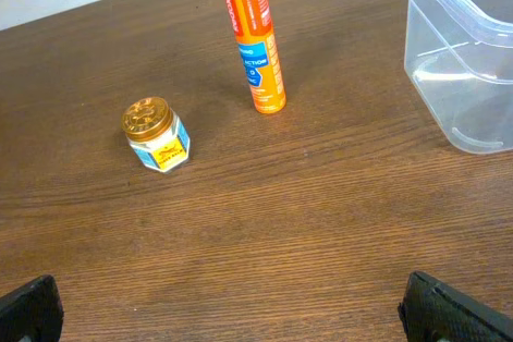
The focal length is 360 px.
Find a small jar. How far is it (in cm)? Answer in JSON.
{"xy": [153, 125], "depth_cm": 26.1}
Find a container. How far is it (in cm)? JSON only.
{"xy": [493, 31], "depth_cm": 16.3}
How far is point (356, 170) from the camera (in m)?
0.249
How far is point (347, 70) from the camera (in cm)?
31.6
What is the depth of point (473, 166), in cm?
22.9
